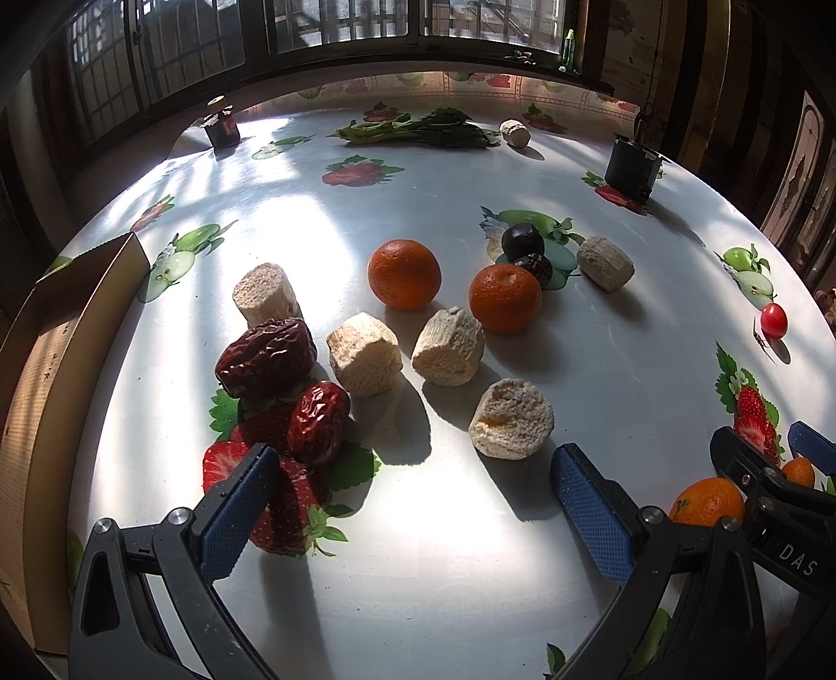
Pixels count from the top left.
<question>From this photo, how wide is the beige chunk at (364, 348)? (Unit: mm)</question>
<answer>Probably around 25 millimetres.</answer>
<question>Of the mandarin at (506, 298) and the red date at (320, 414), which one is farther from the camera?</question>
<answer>It's the mandarin.</answer>
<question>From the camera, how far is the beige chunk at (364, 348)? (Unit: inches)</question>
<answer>4.3 inches, roughly.</answer>
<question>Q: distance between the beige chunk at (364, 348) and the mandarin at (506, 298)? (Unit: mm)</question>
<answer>62 millimetres or so.</answer>
